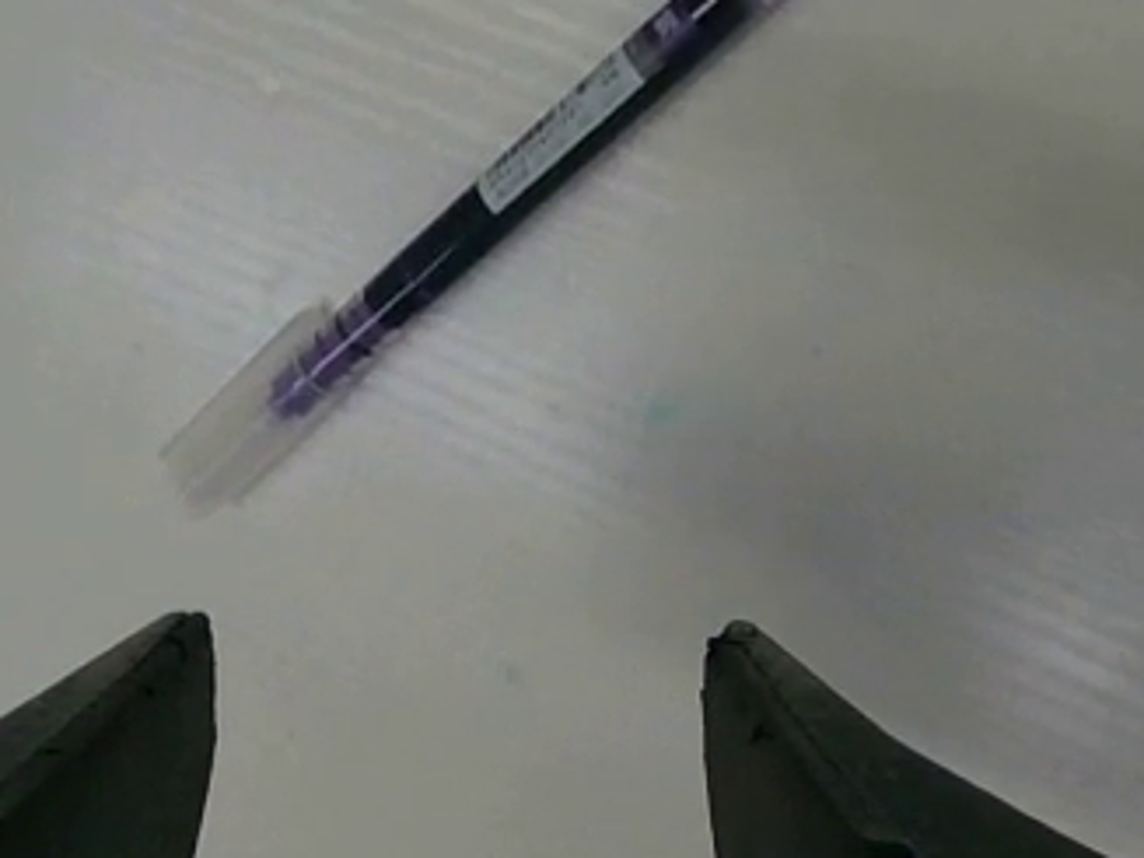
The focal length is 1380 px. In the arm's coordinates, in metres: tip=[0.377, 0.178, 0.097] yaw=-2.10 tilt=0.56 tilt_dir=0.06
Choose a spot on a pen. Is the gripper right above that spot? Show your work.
Pen: at (316, 358)
Where the gripper would land: (636, 404)
Offset right in the image ≈ -0.053 m
Offset up in the image ≈ 0.002 m
Image right, in the arm's axes = (cos(yaw), sin(yaw)) = (cos(-2.10), sin(-2.10)) = (-0.505, -0.863)
Image up, in the arm's axes = (-sin(yaw), cos(yaw)) = (0.863, -0.505)
Move = offset right · image right + offset up · image up = -0.053 · (-0.505, -0.863) + 0.002 · (0.863, -0.505) = (0.028, 0.045) m
New position = tip + move = (0.377, 0.178) + (0.028, 0.045) = (0.405, 0.223) m
Distance to move = √(0.028² + 0.045²) = 0.053 m
Lined up (within 0.02 m)? 0.053 ≥ 0.02, so no
